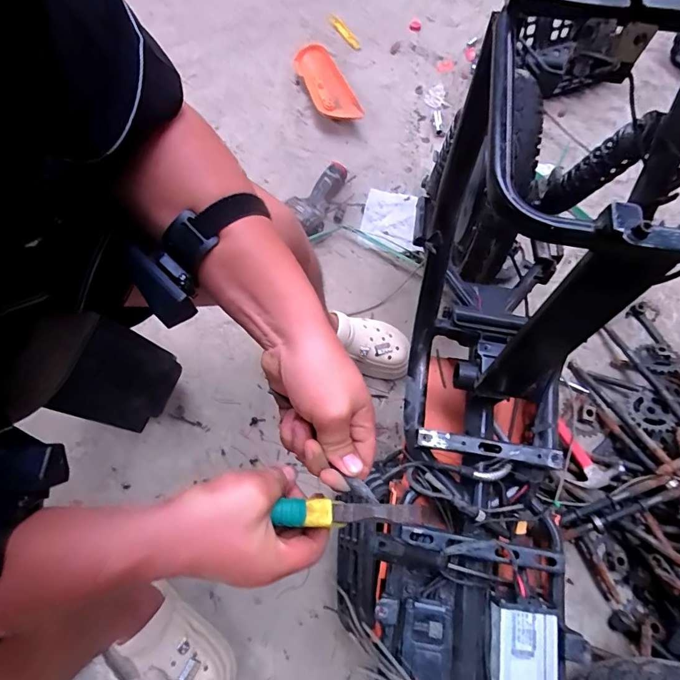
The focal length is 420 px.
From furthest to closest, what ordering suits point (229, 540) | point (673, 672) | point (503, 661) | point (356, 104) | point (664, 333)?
point (356, 104)
point (664, 333)
point (673, 672)
point (503, 661)
point (229, 540)

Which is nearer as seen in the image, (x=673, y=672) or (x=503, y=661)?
(x=503, y=661)

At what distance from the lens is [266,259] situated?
1.072 ft

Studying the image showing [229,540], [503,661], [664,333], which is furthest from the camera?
[664,333]

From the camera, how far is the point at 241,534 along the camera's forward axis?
28.4 cm

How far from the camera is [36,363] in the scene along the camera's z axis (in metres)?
0.500

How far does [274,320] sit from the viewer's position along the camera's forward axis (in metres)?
0.321

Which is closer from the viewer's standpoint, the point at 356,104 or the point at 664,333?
the point at 664,333

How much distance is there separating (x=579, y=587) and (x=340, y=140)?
1.173m

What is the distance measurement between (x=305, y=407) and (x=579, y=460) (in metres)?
0.755

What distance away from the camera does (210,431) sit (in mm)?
870

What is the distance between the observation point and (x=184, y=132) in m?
0.316

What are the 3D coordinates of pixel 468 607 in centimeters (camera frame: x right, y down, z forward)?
(16.1, 33.4, 52.2)

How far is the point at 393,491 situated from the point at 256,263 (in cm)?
39.5

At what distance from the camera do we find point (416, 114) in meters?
1.171

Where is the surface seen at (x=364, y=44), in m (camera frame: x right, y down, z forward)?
(0.073, -0.892, 1.257)

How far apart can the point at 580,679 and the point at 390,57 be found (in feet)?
4.932

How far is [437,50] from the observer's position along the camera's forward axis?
1244 millimetres

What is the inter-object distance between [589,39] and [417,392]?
1.441 feet

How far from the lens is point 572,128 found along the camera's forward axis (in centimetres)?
120.3

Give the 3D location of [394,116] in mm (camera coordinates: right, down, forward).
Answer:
(153, -631, 1177)

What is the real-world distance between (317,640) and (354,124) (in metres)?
1.198
